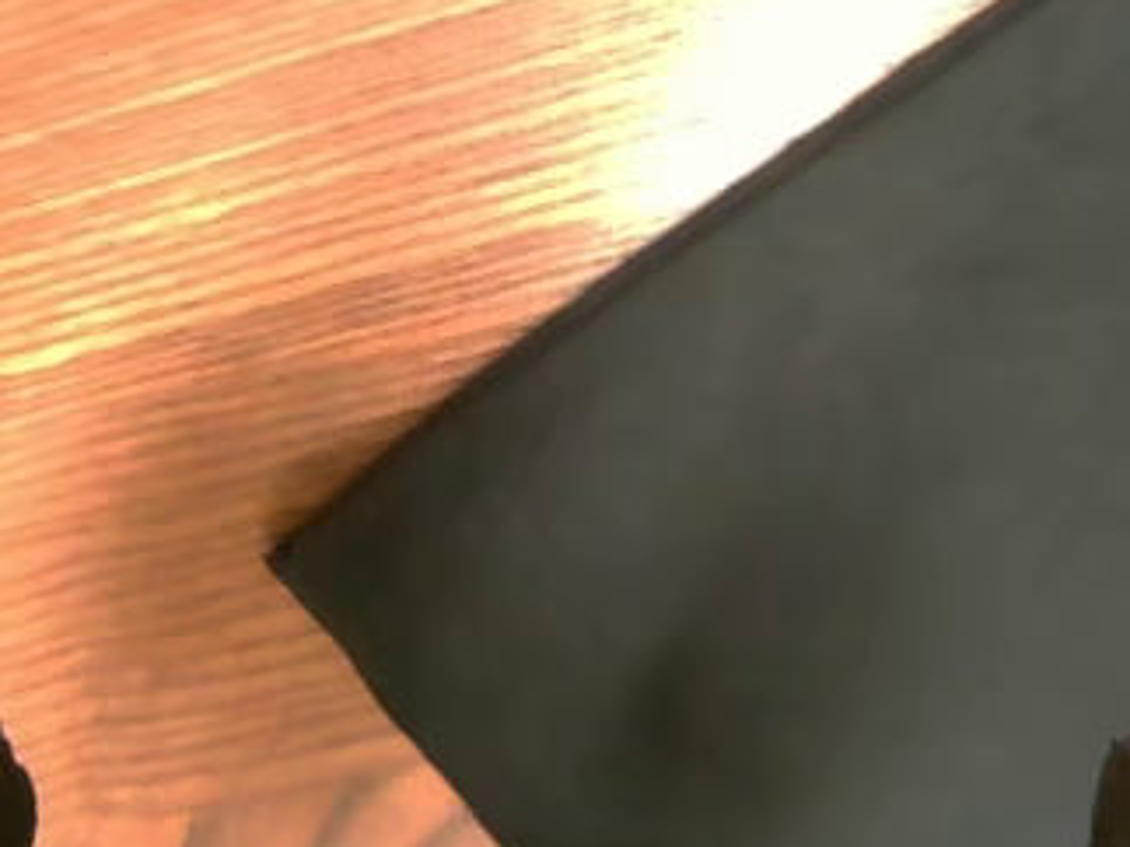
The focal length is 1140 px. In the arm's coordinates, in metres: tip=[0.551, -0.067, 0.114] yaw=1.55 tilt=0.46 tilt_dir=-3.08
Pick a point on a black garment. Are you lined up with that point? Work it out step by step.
Black garment: pixel (1110, 418)
Spot straight below the gripper: (581, 555)
Gap right in the picture ≈ 0.095 m
Gap up in the picture ≈ 0.026 m
Picture right, in the arm's axes = (cos(yaw), sin(yaw)) = (cos(1.55), sin(1.55)) = (0.021, 1.000)
Picture up, in the arm's axes = (-sin(yaw), cos(yaw)) = (-1.000, 0.021)
Move = gap right × picture right + gap up × picture up = 0.095 × (0.021, 1.000) + 0.026 × (-1.000, 0.021) = (-0.024, 0.096) m
Goal = tip + move = (0.551, -0.067) + (-0.024, 0.096) = (0.527, 0.029) m
Length of the move = √((-0.024)² + 0.096²) = 0.099 m
Lined up (within 0.02 m)? 0.099 ≥ 0.02, so no
